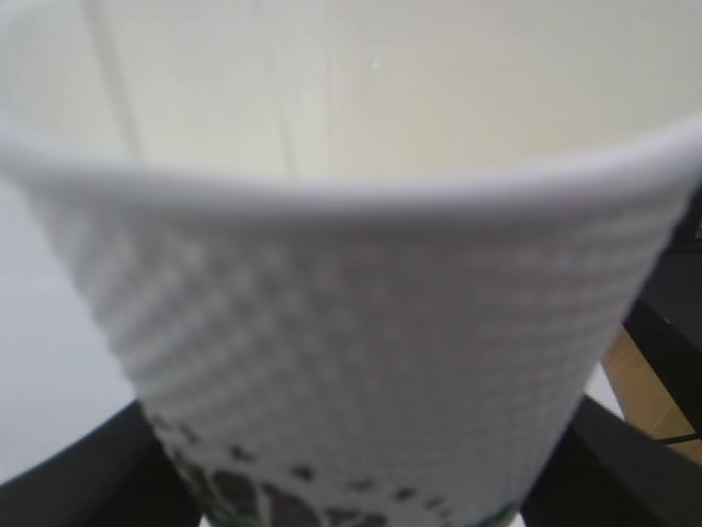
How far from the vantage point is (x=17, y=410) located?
287 mm

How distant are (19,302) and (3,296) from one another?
0.049 ft

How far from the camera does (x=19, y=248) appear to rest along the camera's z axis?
406 mm

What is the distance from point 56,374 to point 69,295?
71mm

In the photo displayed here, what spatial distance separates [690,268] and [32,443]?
0.409 metres

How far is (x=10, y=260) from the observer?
394mm

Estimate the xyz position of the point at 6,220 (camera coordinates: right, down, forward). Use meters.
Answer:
(-0.277, -0.021, 0.437)

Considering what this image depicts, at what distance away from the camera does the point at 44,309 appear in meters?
0.352

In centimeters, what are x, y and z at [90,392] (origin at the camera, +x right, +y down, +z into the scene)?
(-14.1, 7.9, 29.4)

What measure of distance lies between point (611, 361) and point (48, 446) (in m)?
0.306

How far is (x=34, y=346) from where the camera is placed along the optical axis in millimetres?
325

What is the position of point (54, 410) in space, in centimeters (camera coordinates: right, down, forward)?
(-15.6, 8.6, 28.6)

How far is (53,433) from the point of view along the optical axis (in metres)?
0.275

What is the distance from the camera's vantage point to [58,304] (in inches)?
13.93

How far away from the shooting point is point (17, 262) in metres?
0.393

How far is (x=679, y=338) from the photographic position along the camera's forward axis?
12.55 inches

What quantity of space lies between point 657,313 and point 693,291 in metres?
0.039
